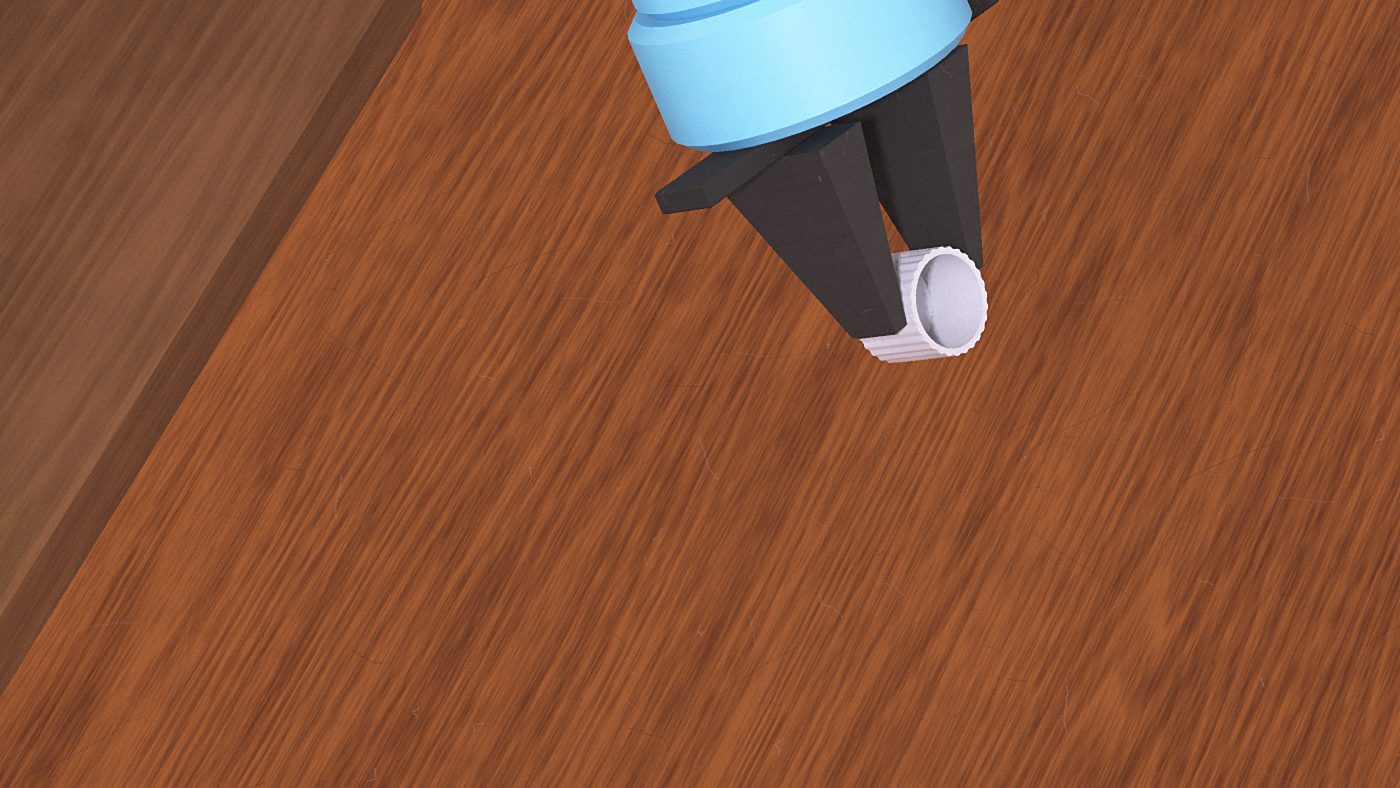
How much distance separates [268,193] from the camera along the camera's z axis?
5.481 ft

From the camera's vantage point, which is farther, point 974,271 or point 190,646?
point 190,646

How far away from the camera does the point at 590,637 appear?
2619 millimetres

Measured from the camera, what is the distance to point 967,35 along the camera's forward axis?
2874 mm

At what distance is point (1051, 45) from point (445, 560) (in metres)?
0.43

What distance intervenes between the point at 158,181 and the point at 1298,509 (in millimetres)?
1086

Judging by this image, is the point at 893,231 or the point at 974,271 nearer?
the point at 974,271

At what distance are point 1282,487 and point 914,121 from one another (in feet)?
3.92

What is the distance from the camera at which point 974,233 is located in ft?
4.97

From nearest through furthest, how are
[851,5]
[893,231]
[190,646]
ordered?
[851,5] < [190,646] < [893,231]

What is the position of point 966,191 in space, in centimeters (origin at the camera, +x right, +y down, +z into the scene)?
(6.7, -5.1, 150.9)

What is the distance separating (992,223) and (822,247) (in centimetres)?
130.5

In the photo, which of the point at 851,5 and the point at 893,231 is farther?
the point at 893,231

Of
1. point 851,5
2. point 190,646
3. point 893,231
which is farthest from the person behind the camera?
point 893,231

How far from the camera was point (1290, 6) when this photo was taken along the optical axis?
9.465ft

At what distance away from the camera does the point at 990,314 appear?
9.018ft

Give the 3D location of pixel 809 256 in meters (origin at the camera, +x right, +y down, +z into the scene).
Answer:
(0.027, -0.034, 1.494)

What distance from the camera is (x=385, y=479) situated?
2.68m

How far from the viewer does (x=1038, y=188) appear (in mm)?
2803

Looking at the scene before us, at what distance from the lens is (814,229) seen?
1485 millimetres

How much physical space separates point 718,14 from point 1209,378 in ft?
4.22

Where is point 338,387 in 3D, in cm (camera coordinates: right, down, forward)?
(-16.3, -0.3, 272.2)
